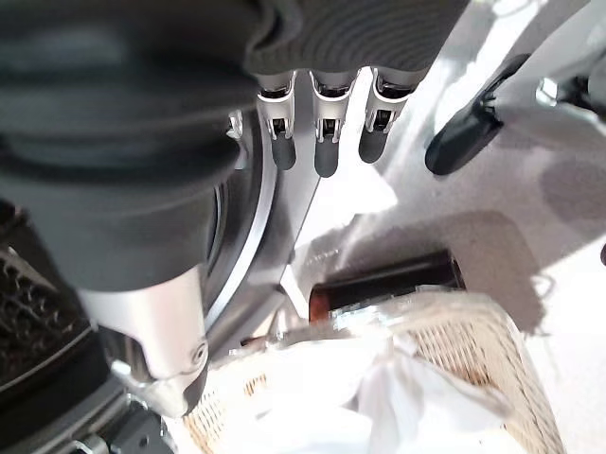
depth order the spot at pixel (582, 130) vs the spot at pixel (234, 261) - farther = spot at pixel (234, 261)
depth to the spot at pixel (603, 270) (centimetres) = 49.5
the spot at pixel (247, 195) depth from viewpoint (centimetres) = 37.2
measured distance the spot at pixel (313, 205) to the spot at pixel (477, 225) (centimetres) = 30.4
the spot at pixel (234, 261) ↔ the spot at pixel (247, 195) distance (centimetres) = 11.9
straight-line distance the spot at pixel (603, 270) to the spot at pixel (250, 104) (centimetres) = 69.4
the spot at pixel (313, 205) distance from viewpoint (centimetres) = 62.8
